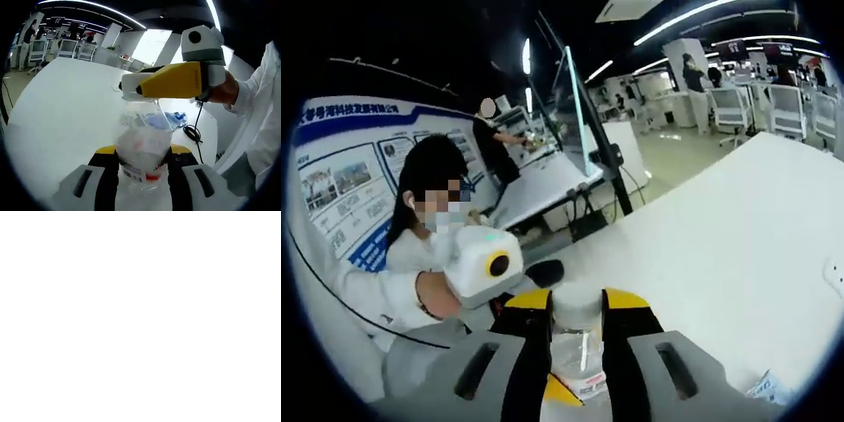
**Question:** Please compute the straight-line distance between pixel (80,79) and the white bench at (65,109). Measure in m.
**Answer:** About 0.254 metres.

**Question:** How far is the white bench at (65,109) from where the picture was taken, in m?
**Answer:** About 0.198 metres.

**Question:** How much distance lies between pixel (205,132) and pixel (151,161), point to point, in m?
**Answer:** About 0.647 metres.

